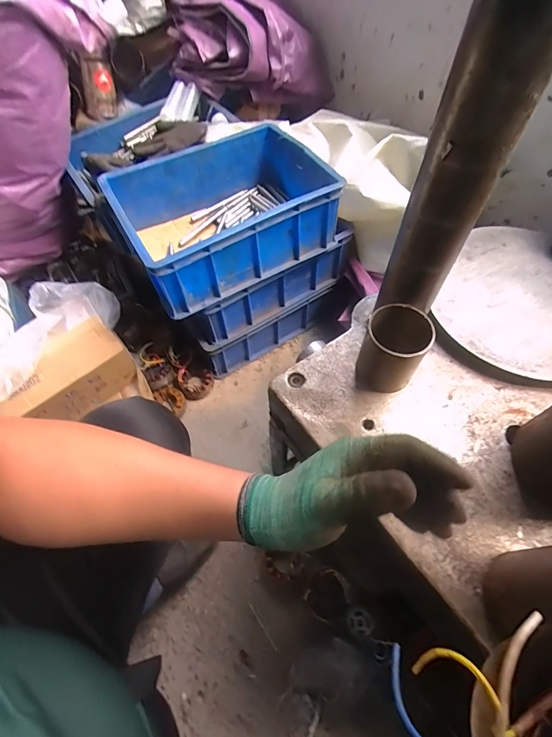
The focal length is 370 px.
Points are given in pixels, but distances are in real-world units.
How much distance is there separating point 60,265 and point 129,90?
0.640m

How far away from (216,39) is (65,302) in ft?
2.333

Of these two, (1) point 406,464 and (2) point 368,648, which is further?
(2) point 368,648

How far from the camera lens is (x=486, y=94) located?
0.818 ft

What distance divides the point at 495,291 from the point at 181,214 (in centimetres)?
68.4

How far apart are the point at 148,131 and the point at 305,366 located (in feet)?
2.681

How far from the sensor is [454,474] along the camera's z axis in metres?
0.260

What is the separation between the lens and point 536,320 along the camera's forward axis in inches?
18.85

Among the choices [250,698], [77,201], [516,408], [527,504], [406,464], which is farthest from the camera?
[77,201]

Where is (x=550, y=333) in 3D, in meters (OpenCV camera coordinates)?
(0.347, -0.044, 0.469)

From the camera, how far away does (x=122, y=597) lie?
410mm

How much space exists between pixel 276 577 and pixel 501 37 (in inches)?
31.24

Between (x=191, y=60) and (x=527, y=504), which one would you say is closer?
(x=527, y=504)

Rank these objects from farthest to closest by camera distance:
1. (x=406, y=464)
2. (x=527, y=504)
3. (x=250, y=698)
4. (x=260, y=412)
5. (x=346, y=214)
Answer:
(x=260, y=412)
(x=346, y=214)
(x=250, y=698)
(x=527, y=504)
(x=406, y=464)

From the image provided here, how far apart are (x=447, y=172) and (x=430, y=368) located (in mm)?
240

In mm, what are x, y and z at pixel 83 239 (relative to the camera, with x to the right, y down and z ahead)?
(-551, -367, 1059)

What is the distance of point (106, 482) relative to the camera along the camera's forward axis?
0.303 metres

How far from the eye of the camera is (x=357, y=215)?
80.6 centimetres

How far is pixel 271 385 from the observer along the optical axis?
46.9 centimetres

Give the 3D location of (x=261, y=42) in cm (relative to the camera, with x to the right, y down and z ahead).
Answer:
(-3.2, -69.8, 79.6)

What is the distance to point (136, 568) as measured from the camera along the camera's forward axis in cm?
41.8

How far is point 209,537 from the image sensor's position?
315mm

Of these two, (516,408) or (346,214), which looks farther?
(346,214)
